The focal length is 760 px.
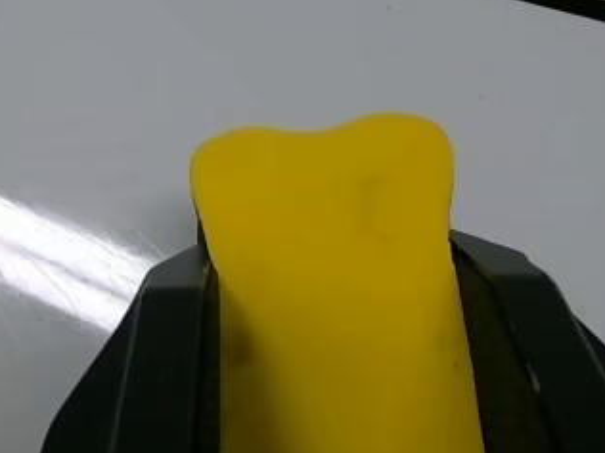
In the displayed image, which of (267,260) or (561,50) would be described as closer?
(267,260)

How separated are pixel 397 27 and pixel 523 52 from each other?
2.4cm

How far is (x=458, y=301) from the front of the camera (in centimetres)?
9.0

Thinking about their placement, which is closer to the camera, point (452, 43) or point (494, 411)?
point (494, 411)

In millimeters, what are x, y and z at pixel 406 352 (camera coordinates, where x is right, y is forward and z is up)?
(12, 87, -14)

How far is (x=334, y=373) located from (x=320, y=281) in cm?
1.1

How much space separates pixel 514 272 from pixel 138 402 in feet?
0.146

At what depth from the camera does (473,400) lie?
0.085 m

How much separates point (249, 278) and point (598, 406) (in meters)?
0.041

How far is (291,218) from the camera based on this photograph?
0.096m

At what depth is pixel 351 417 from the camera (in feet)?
0.279

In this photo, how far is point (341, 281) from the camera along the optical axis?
91 mm

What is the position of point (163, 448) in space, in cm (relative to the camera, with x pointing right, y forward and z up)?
(-1.2, 6.3, -1.8)

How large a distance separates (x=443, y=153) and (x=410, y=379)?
0.032m

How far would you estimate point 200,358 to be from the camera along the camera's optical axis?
0.239ft

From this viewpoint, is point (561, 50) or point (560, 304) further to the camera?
point (561, 50)

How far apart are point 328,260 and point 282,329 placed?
0.034 feet

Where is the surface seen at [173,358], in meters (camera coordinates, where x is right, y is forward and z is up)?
(-0.012, 0.072, -0.013)

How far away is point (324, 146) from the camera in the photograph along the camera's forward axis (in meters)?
0.102

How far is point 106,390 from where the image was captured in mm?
71

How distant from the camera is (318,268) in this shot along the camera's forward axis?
0.302 feet
